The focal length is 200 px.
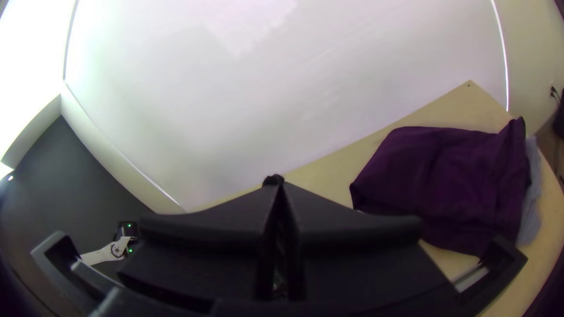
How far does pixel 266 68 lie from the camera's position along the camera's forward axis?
0.55 m

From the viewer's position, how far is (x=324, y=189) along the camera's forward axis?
0.46 m

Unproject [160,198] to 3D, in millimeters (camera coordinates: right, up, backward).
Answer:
(-899, -472, -1236)

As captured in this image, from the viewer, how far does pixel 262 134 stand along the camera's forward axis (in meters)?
0.69

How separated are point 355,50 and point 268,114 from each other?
330mm

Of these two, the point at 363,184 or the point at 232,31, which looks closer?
the point at 363,184

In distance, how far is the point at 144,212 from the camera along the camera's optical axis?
1394 millimetres

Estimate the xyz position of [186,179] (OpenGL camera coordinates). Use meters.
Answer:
(-0.511, -0.242, -0.974)

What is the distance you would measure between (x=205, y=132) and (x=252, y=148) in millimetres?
195

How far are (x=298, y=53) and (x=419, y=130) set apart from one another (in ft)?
1.17

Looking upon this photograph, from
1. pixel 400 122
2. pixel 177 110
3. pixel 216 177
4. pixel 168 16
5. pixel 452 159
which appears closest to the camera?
pixel 452 159

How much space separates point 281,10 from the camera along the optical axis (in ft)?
1.47

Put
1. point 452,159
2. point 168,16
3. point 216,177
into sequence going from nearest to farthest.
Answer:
1. point 452,159
2. point 168,16
3. point 216,177

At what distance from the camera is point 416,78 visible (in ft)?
1.55

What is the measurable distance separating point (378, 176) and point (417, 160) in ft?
0.23

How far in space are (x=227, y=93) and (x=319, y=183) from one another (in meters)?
0.39

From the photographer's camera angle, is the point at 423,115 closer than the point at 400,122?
Yes

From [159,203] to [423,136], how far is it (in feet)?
5.47

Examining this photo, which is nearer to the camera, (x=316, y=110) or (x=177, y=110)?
(x=316, y=110)

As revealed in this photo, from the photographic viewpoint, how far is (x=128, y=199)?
1.32 metres

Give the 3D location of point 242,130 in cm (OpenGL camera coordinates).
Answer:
(-14.0, 1.6, -69.8)

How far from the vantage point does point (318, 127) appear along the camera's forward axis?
0.64 meters

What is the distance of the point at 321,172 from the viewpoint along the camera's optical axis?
51.0cm
